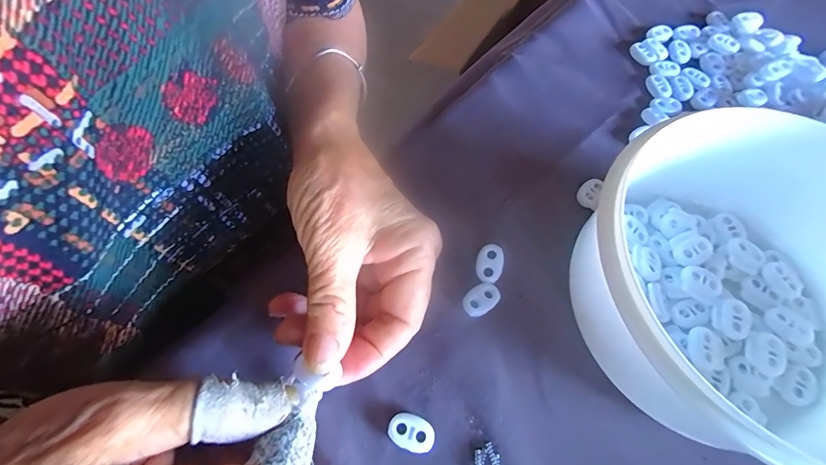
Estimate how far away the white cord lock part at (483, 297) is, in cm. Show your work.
Edge pixels: (465, 311), (497, 287)
Actual size ≈ 2.3 cm
Size in pixels = √((497 − 465)² + (311 − 287)²) = 40 px
Focal length ≈ 390 px
Depth = focal length × actual size ÷ size in pixels = 390 × 2.3 ÷ 40 = 22.4 cm
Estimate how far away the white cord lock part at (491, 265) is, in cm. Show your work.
Edge pixels: (491, 243), (491, 283)
Actual size ≈ 2.3 cm
Size in pixels = 283 − 243 = 40 px
Depth = focal length × actual size ÷ size in pixels = 390 × 2.3 ÷ 40 = 22.4 cm
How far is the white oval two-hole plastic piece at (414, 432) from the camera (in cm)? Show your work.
Edge pixels: (387, 432), (434, 432)
Actual size ≈ 2.3 cm
Size in pixels = 434 − 387 = 47 px
Depth = focal length × actual size ÷ size in pixels = 390 × 2.3 ÷ 47 = 19.1 cm
